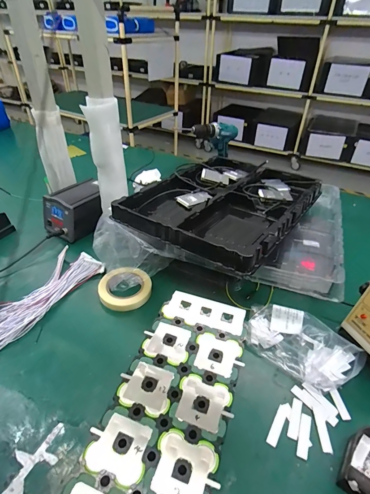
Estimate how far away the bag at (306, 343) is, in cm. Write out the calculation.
Endpoints: (251, 306), (356, 375)
Actual size ≈ 24.2 cm
Size in pixels = √((356 − 251)² + (375 − 306)²) = 126 px
Focal length ≈ 290 px
Distance = focal length × actual size ÷ size in pixels = 290 × 24.2 ÷ 126 = 55.7 cm
